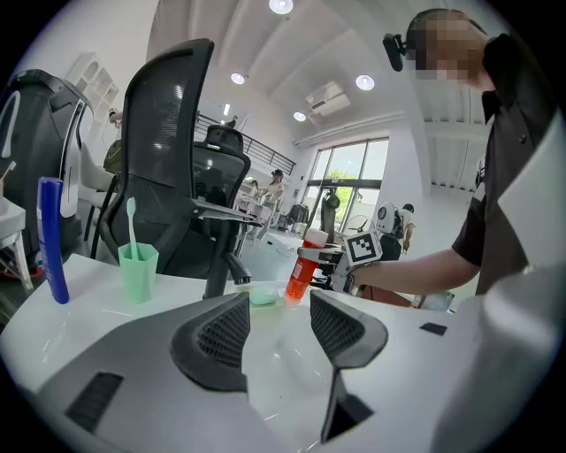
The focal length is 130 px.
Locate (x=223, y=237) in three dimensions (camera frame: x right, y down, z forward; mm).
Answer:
(-100, 18, 227)

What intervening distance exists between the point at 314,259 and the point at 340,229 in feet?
14.159

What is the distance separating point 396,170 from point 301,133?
16.048ft

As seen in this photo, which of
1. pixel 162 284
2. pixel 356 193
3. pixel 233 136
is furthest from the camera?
pixel 356 193

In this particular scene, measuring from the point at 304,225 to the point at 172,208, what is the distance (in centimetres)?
548.9

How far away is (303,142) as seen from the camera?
19.035ft

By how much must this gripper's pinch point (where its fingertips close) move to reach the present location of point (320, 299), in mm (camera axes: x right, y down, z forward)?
(19, -5, -29)

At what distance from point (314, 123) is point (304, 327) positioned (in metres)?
6.749

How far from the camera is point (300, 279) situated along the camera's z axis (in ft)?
1.183

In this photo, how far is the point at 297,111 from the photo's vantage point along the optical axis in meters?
4.622

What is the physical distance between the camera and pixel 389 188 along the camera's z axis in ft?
8.767

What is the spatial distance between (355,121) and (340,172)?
187.7 cm

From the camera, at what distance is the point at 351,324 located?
55mm

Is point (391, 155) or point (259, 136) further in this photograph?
point (259, 136)

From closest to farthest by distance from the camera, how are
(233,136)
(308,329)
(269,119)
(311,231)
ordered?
(308,329) → (311,231) → (233,136) → (269,119)

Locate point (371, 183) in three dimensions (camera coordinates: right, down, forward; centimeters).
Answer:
(273.8, -130.5, 339.9)

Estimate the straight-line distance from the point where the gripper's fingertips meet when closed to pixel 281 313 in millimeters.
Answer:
237

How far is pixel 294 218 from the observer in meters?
5.402

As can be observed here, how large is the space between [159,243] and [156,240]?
0.058 feet

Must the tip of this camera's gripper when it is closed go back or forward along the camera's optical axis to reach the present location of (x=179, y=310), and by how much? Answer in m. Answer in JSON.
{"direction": "back", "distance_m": 0.057}

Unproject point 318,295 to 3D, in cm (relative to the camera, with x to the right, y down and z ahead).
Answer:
(2.7, 4.7, 8.5)

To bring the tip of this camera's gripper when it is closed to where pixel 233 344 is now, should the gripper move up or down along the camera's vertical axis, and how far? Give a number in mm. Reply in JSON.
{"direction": "down", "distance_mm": 21}

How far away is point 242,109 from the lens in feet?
14.210

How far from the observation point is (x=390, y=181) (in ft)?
8.735

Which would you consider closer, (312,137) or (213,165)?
(213,165)

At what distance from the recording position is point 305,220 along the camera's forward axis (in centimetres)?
546.3

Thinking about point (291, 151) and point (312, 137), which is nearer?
point (312, 137)
